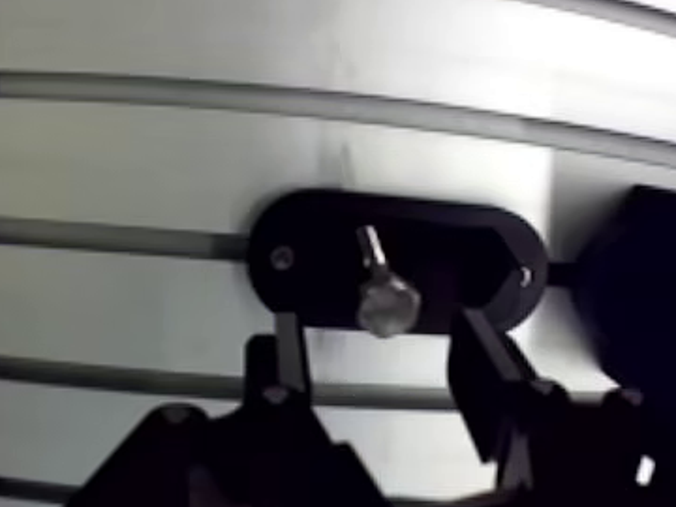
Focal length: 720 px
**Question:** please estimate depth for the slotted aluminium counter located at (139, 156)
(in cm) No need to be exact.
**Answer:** 23 centimetres

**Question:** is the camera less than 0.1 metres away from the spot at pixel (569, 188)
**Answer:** no

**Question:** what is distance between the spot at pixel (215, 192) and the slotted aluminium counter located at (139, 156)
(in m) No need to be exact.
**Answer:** 0.03 metres

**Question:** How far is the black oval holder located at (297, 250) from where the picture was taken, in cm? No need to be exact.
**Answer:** 23 centimetres

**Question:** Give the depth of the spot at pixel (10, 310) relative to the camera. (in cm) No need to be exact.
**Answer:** 23 centimetres

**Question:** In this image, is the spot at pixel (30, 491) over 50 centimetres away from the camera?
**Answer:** no

